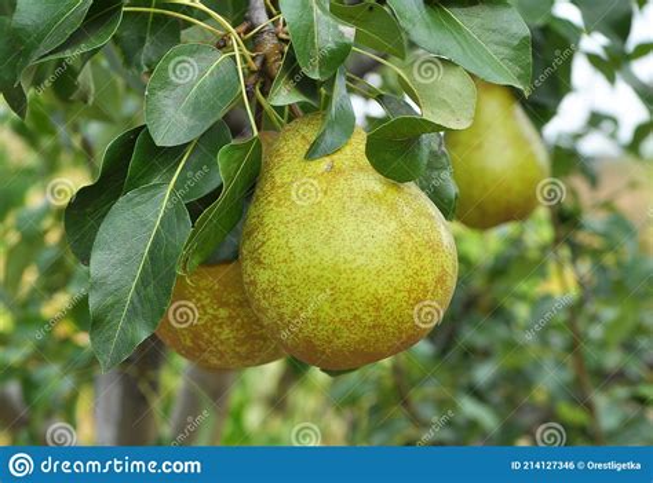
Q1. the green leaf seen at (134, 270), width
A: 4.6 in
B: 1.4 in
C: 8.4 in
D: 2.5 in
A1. B

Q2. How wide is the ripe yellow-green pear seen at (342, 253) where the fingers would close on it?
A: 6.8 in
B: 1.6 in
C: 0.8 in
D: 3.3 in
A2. D

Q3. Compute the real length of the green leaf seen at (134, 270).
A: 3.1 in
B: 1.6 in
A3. A

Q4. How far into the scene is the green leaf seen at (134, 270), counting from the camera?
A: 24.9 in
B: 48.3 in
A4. A

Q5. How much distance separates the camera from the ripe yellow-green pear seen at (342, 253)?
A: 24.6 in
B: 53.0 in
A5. A

